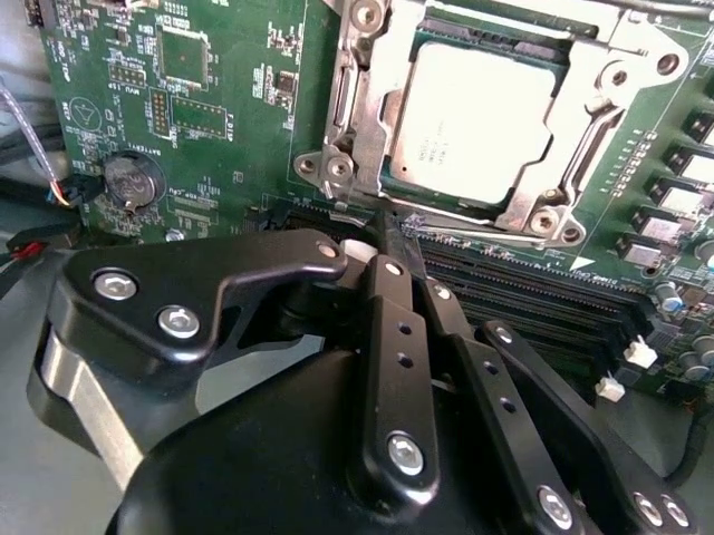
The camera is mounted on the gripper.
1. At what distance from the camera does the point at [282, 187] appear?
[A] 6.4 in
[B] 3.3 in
A
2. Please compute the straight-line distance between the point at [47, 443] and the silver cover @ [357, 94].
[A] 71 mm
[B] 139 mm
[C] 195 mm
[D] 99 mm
B
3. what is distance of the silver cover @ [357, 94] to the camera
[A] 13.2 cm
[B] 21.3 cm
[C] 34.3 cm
A
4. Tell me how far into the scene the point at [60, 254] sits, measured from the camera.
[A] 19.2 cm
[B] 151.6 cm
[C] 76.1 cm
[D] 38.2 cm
A
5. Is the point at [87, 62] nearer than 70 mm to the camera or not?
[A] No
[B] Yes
A
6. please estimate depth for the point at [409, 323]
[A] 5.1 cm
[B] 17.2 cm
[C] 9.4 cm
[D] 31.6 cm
C
